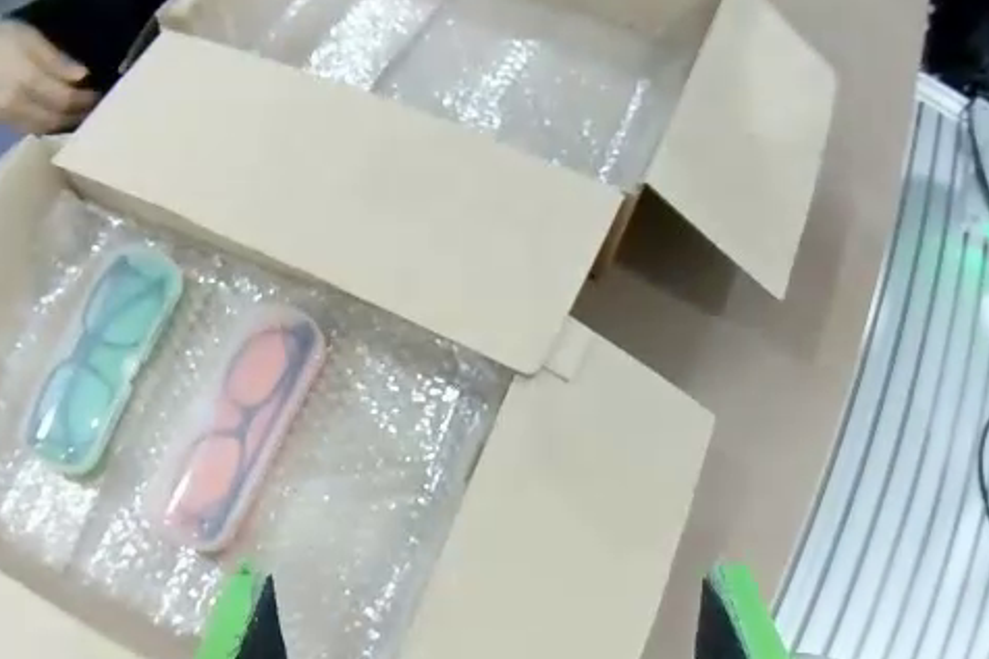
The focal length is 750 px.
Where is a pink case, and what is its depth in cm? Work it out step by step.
Location: (244, 423)
Edge pixels: (187, 540), (300, 311)
Size in pixels = √((300 − 187)² + (540 − 311)²) = 255 px
True size ≈ 16.2 cm
Distance = focal length × true size ÷ size in pixels = 750 × 16.2 ÷ 255 = 47.6 cm
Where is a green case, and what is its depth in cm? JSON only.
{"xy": [102, 362], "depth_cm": 44.5}
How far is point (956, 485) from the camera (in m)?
0.598
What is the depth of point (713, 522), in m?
0.451
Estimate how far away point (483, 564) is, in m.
0.342
